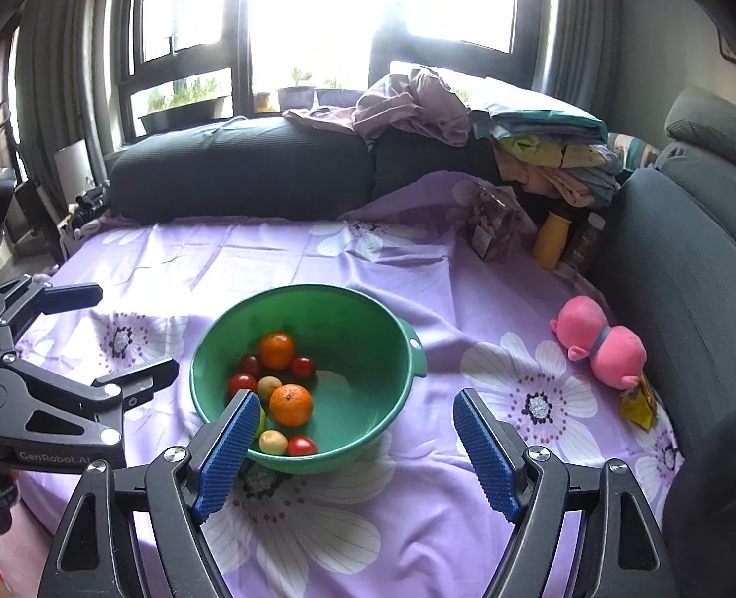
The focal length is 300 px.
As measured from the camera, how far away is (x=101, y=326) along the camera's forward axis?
329 millimetres

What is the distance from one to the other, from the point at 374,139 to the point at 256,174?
273 millimetres

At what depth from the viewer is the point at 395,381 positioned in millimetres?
275

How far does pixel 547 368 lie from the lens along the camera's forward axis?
0.362 metres

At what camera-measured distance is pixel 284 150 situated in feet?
1.959

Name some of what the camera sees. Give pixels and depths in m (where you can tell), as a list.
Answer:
- small yellow packet (640,407)
- pink plush toy (602,343): 0.352 m

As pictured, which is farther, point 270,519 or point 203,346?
point 203,346

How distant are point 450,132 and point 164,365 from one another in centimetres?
61.3

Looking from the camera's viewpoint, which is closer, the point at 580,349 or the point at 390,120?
the point at 580,349

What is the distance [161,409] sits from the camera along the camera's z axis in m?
0.270

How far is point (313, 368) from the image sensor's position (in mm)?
321

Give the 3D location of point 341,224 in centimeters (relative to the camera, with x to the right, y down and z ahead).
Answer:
(-5.3, -15.0, 59.9)

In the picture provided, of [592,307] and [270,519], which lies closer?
[270,519]

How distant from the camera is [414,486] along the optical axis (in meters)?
0.242

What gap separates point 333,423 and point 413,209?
0.466 metres

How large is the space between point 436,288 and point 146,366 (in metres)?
0.403

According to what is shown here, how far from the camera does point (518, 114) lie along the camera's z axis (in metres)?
0.448

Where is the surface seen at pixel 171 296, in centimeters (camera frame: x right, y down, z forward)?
(-29.7, -0.6, 39.3)
